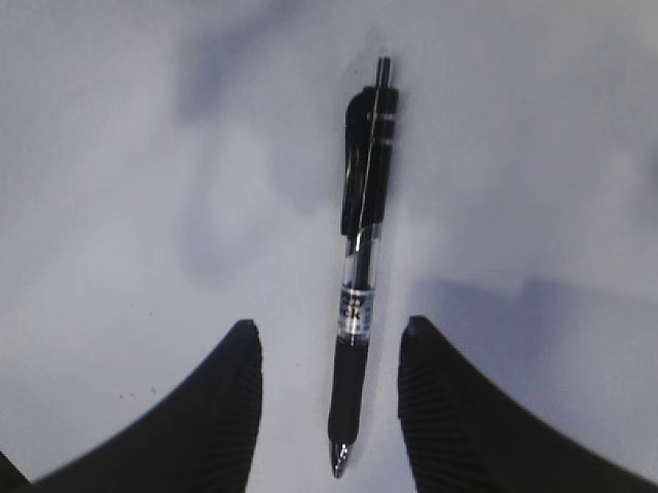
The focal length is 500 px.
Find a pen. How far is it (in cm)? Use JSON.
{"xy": [371, 110], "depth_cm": 16.0}
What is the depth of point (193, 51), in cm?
17.4
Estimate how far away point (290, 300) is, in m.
0.186
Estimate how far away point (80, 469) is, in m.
0.063
